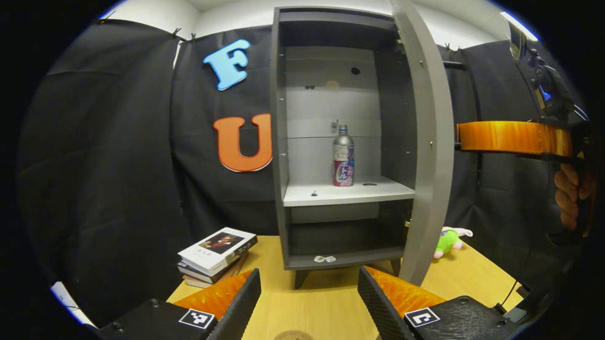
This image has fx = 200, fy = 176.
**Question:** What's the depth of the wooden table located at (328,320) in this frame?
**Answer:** 35 cm

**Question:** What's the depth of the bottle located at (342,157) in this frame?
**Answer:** 53 cm

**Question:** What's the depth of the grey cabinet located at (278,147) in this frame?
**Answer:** 39 cm

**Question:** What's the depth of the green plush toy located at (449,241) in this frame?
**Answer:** 52 cm

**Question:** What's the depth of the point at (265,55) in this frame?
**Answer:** 82 cm

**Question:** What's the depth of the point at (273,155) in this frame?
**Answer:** 40 cm

